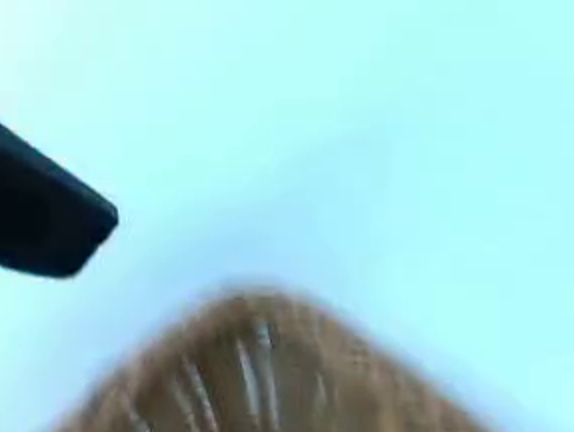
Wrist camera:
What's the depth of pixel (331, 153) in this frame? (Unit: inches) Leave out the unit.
20.2
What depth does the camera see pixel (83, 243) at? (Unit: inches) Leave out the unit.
11.0
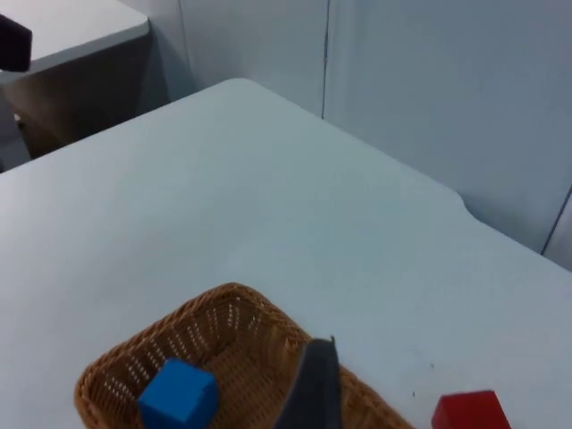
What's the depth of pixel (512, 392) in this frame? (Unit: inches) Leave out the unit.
21.2
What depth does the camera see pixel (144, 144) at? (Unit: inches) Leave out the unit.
33.7
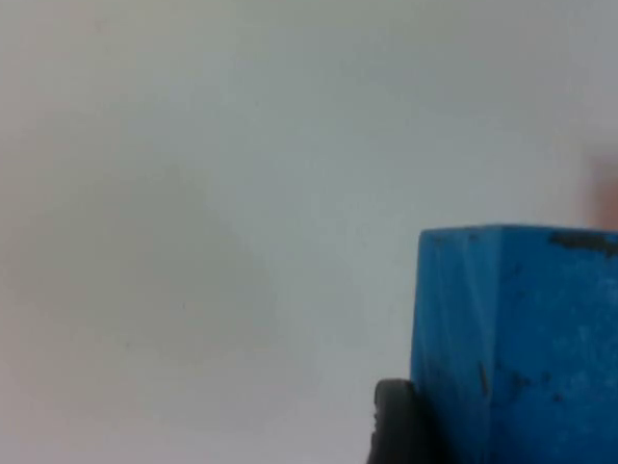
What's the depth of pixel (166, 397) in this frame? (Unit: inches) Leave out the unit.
11.9
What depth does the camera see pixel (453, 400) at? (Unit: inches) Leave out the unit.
3.6
